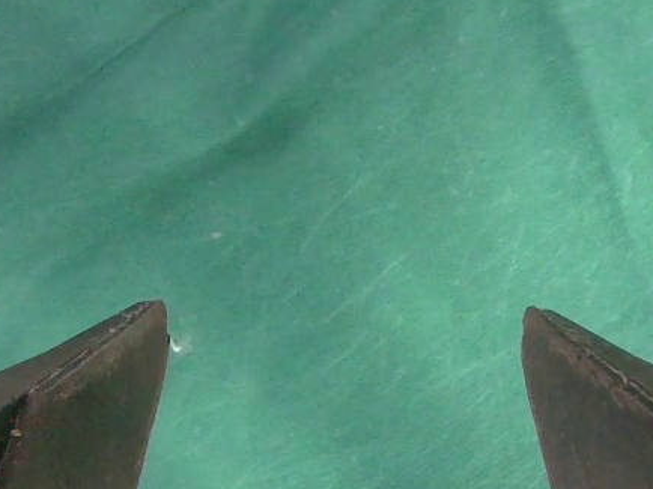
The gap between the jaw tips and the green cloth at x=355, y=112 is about 3.0 in.
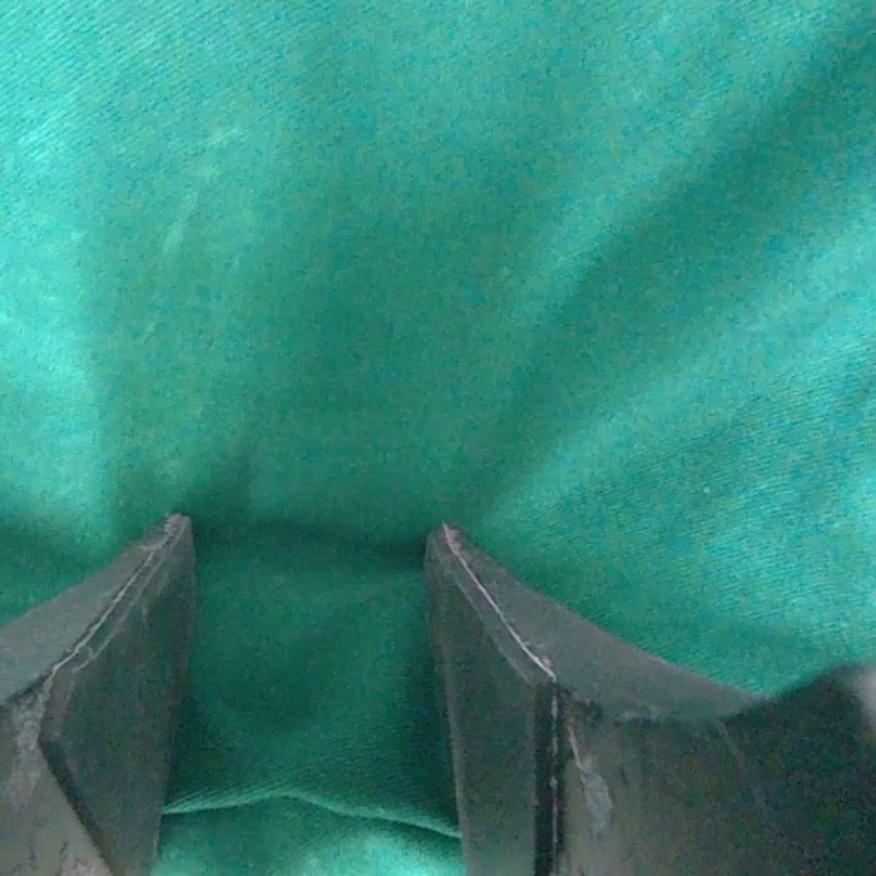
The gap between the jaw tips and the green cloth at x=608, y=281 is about 3.0 in.
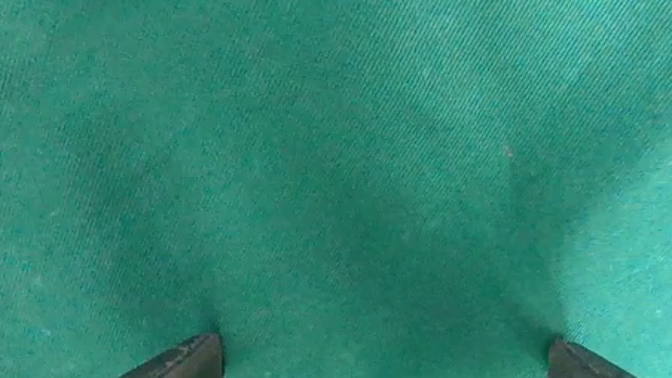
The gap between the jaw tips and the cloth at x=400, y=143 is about 2.0 in.
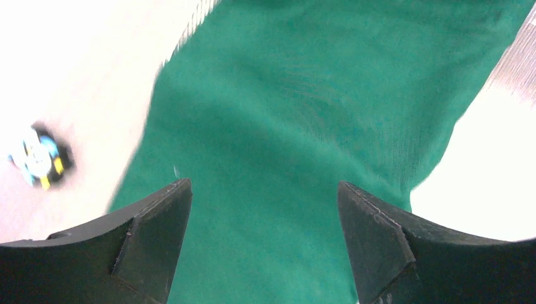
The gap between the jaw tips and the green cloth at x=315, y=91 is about 5.5 in.
